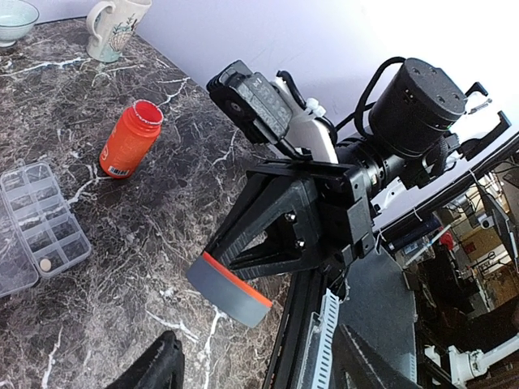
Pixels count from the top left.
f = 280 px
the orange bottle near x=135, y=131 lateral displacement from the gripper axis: Left 5.3 inches
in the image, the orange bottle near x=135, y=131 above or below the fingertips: Above
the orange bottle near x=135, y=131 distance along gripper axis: 9.1 inches
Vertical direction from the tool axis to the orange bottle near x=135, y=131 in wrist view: Up
